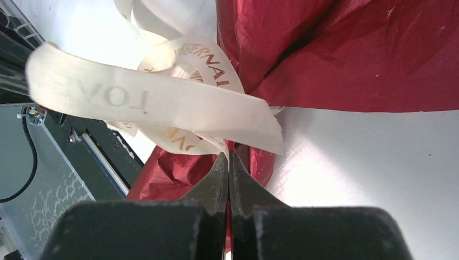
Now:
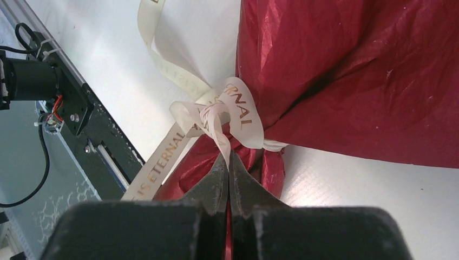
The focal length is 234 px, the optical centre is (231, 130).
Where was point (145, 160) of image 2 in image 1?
[130, 144]
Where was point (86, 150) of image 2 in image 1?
[71, 140]
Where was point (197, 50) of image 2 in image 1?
[177, 19]
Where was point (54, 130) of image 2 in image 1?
[38, 121]
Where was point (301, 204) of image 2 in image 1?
[296, 180]
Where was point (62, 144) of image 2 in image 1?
[47, 136]
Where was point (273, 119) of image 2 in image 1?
[257, 79]
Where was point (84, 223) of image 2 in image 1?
on the gripper
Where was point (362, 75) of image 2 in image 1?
[359, 16]
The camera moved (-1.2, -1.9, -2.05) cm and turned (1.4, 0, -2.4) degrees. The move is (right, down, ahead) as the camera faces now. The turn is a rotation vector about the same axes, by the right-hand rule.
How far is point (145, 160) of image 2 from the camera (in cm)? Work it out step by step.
Match in image 1: (130, 144)
Lens distortion: small
Corrected for the turn = (130, 144) rotated by (-1.4, 0, 2.4) degrees = (129, 145)
Shift in x = 129 - 145 = -16 px
Pixels from centre = 129 - 231 = -102 px
Depth = (focal length · move right - pixels from centre · move ahead) / shift = (234 · (-1.2) - (-102) · (-2.05)) / (-16) = (-280.8 - 209.1) / (-16) = -489.9 / (-16) = 30.6 cm
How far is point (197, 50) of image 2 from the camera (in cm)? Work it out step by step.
Match in image 1: (177, 19)
Lens distortion: small
Corrected for the turn = (177, 19) rotated by (-1.4, 0, 2.4) degrees = (182, 24)
Shift in y = 24 - 50 = -26 px
Pixels from centre = 24 - 130 = -106 px
Depth = (focal length · move down - pixels from centre · move ahead) / shift = (234 · (-1.9) - (-106) · (-2.05)) / (-26) = (-444.6 - 217.3) / (-26) = -661.9 / (-26) = 25.5 cm
